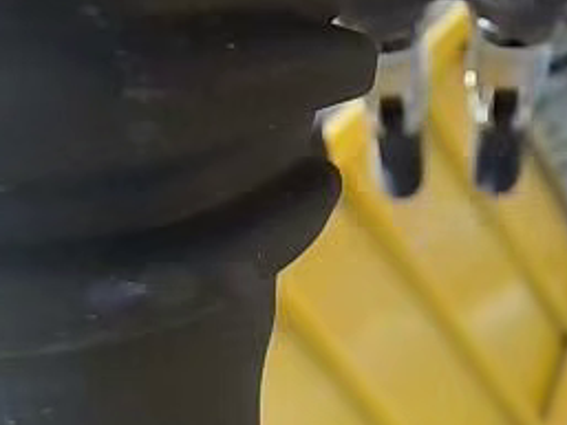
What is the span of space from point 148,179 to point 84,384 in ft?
0.087

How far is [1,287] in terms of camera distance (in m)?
0.067

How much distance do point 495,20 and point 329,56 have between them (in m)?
0.085

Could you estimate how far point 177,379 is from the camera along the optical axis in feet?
0.263

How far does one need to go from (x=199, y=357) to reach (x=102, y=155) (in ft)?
0.102

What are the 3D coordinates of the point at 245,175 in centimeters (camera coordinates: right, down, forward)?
(-0.4, -0.4, 7.1)

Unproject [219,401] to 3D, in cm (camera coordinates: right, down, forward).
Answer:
(-0.8, 2.4, 8.4)

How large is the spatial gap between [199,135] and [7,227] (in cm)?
2.0

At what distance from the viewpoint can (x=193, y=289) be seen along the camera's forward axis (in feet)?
0.226

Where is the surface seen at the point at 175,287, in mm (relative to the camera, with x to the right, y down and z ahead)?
(-10, 8, 68)

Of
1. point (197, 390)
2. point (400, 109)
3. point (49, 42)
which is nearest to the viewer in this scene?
point (49, 42)

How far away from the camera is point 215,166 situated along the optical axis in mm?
69

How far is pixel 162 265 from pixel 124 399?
0.020 meters

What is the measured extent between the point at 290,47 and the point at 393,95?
9.9cm

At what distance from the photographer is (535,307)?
0.903m

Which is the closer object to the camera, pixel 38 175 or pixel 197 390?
pixel 38 175

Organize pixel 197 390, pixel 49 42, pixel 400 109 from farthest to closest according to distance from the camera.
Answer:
1. pixel 400 109
2. pixel 197 390
3. pixel 49 42

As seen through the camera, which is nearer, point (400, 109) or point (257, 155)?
point (257, 155)

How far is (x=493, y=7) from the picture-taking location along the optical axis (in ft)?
0.425

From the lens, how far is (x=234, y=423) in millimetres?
87

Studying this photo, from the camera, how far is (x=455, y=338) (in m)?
0.770

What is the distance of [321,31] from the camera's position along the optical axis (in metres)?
0.068

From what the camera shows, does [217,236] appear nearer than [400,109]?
Yes
